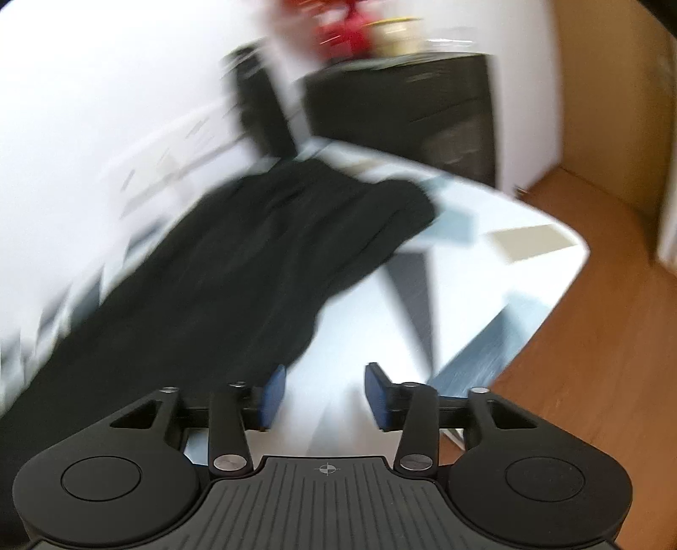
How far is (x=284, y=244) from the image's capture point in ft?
1.038

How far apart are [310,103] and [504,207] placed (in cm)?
45.7

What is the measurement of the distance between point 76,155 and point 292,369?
0.571 m

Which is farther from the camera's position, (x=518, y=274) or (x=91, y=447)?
(x=518, y=274)

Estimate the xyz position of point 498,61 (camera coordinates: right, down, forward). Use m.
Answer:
(0.686, -0.917, 0.848)

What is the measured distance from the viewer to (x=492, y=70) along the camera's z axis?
454 mm

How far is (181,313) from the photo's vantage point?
30.3 centimetres

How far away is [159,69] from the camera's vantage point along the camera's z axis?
424mm

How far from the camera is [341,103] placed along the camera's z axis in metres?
0.501

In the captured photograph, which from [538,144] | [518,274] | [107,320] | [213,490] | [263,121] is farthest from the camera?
[538,144]

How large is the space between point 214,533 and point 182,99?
2.163 feet

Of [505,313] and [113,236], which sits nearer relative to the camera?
[505,313]

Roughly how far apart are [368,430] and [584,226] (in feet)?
5.475

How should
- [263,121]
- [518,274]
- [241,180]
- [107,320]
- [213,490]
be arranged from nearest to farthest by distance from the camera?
[213,490], [518,274], [107,320], [241,180], [263,121]

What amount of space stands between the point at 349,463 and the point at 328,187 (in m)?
0.344

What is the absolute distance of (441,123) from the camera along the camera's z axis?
1.451 ft

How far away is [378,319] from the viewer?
25.3 centimetres

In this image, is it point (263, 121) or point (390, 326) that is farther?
point (263, 121)

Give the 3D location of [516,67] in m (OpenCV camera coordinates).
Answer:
(0.829, -0.981, 0.911)

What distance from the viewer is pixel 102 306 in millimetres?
347

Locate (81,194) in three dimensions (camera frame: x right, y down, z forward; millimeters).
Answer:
(-469, -193, 455)

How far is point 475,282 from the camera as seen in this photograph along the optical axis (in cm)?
24.8

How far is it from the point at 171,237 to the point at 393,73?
0.385 m
